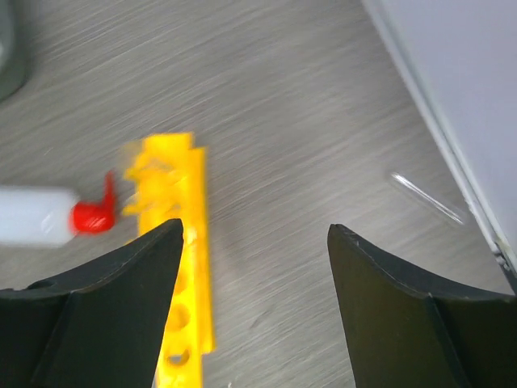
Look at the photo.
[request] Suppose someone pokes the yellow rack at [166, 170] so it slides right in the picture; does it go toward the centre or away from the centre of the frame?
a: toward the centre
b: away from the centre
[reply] a
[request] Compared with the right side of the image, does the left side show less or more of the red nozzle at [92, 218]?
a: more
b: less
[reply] a
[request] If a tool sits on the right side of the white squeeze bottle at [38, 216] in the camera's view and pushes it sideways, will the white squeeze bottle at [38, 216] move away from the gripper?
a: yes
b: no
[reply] a
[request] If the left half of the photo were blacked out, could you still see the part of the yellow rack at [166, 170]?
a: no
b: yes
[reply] a
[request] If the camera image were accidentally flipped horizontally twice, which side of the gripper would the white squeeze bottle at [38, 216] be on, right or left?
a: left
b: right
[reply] a
